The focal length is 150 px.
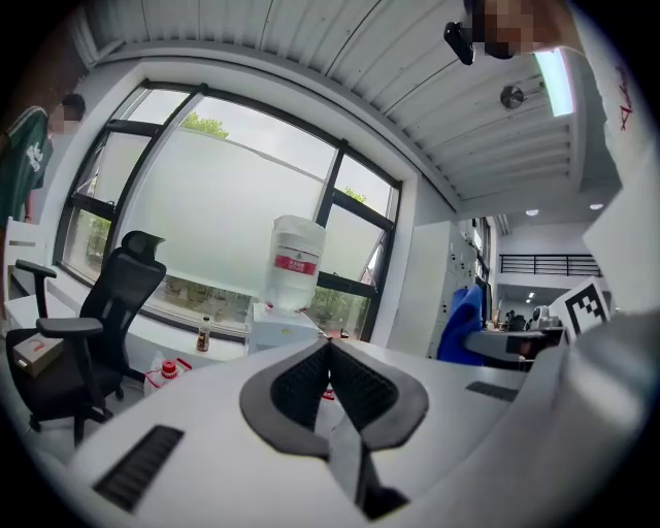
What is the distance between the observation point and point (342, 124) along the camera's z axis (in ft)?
4.14

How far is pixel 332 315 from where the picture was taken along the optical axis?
162.0 cm

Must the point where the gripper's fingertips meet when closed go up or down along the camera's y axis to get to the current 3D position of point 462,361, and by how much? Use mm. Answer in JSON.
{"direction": "down", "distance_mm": 71}

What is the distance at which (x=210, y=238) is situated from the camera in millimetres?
1050

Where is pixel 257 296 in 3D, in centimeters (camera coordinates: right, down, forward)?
(-61.0, 28.4, 122.1)

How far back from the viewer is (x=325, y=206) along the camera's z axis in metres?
1.40

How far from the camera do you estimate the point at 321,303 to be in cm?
154.6

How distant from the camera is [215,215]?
3.458ft

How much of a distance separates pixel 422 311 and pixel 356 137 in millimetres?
1862

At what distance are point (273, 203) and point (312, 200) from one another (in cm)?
37.0

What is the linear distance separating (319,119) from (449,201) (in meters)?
2.20

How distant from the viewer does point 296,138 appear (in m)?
1.33

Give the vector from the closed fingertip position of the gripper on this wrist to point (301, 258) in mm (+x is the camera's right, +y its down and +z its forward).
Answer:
(-134, -73, 572)

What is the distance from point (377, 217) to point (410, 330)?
123.3cm

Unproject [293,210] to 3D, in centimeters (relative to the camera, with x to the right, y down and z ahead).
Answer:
(-32.9, -46.7, 133.9)

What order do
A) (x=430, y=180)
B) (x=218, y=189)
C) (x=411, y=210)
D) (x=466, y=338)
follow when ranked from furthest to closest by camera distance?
(x=430, y=180)
(x=411, y=210)
(x=218, y=189)
(x=466, y=338)

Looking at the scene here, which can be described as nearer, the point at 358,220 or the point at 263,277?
the point at 263,277

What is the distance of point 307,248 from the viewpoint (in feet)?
2.27

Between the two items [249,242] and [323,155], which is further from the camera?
[323,155]

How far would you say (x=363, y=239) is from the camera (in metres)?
1.74

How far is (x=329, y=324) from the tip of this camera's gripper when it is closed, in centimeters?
162.9

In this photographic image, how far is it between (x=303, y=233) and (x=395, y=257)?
4.269ft

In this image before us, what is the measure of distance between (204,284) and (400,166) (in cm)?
235.3

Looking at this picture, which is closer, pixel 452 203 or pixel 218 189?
pixel 218 189

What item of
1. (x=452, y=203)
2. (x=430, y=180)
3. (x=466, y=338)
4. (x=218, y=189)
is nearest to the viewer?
(x=466, y=338)

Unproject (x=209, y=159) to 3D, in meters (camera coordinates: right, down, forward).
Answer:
(-1.029, -0.888, 0.988)

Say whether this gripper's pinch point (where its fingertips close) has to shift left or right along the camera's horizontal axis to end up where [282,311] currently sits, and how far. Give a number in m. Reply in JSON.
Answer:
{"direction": "left", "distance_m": 0.231}
